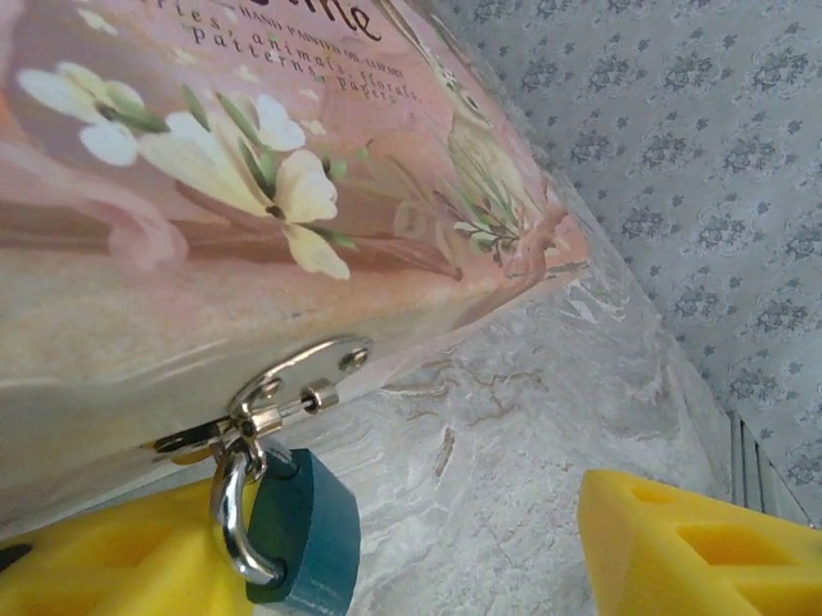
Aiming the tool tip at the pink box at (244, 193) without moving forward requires 0.022 m to the left and 0.058 m up.
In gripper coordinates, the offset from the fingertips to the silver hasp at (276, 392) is 0.021 m to the left, 0.031 m up and 0.011 m back.
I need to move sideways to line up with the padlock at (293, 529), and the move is 0.021 m to the left.
